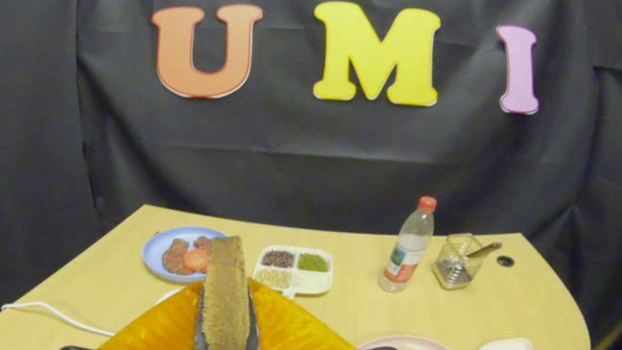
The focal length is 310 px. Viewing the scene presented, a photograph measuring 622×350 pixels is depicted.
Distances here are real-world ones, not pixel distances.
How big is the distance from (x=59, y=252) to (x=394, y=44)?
49.14 inches

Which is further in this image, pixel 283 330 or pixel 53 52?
pixel 53 52

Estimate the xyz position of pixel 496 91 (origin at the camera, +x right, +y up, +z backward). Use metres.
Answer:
(0.593, 0.261, -0.789)

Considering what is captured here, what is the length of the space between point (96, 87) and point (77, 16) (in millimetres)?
281

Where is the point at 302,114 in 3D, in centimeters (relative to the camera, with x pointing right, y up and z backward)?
(-1.9, 18.9, -83.8)

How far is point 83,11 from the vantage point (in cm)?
60.4

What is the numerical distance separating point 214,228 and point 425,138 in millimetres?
649

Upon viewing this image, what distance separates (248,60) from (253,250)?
0.570 meters

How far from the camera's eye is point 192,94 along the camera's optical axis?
0.798 meters

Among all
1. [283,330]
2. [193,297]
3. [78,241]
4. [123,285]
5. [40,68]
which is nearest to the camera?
[283,330]

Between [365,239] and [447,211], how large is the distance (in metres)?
0.341

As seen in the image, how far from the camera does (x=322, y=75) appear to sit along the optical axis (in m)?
0.806

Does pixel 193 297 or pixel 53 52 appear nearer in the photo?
pixel 193 297

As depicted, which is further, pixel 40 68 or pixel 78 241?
pixel 78 241

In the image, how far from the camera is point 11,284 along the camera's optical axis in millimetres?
506

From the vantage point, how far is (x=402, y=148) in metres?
0.868

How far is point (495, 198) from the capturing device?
36.24 inches

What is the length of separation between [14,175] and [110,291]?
0.484 meters

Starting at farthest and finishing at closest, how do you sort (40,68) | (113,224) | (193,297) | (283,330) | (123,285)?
1. (113,224)
2. (40,68)
3. (123,285)
4. (193,297)
5. (283,330)

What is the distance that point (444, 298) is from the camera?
565 mm

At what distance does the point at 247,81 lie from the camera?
2.628 feet

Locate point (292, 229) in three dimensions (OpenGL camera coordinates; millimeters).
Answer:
(-45, -166, -807)

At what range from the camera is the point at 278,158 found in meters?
0.869
